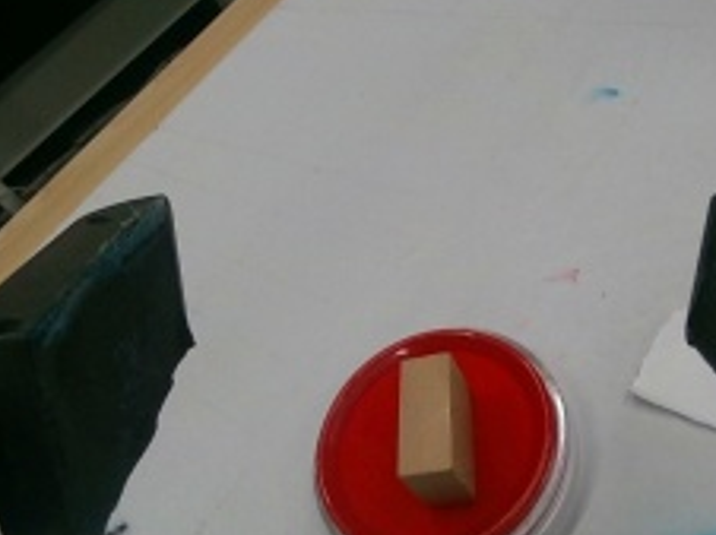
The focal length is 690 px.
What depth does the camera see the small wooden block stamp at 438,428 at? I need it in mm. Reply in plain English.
The camera is separated from the small wooden block stamp at 438,428 by 179 millimetres.
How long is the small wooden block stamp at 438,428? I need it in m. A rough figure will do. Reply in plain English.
At full length, the small wooden block stamp at 438,428 measures close to 0.04 metres.
